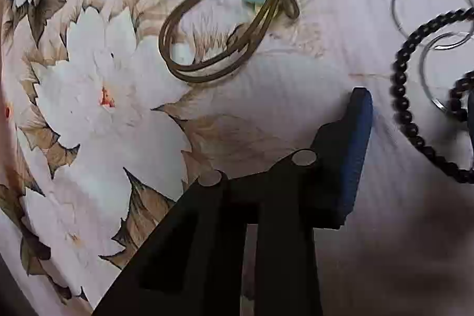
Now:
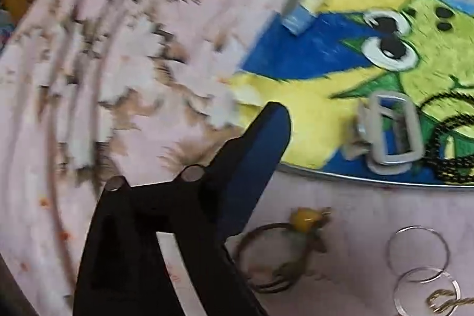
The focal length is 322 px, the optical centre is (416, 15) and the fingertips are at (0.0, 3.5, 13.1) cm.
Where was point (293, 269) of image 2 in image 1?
[250, 32]
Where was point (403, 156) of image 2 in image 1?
out of view
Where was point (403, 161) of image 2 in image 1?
out of view
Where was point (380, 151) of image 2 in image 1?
out of view
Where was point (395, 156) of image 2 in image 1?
out of view
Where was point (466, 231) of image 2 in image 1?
out of view
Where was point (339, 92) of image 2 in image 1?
out of view
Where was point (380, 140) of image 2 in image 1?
out of view
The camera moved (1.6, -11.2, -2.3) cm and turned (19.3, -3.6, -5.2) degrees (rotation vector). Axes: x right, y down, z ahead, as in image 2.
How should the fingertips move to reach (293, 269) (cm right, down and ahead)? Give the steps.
In image 1: (250, 32)
Lens distortion: too large to triangulate
Estimated depth: about 14.5 cm
Right of the camera: about -7.8 cm
Down from the camera: about 16.1 cm
Offset = (right, down, depth) - fingertips = (-7.8, 16.1, 14.5) - (0.0, 3.5, 13.1) = (-7.8, 12.6, 1.4) cm
Is that point where the fingertips would close? no
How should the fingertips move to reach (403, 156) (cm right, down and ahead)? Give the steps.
In image 1: out of view, so can't triangulate
Estimated depth: about 20.7 cm
Right of the camera: about -0.9 cm
Down from the camera: about 9.7 cm
Offset = (right, down, depth) - fingertips = (-0.9, 9.7, 20.7) - (0.0, 3.5, 13.1) = (-0.9, 6.2, 7.6) cm
Is that point where the fingertips would close? no
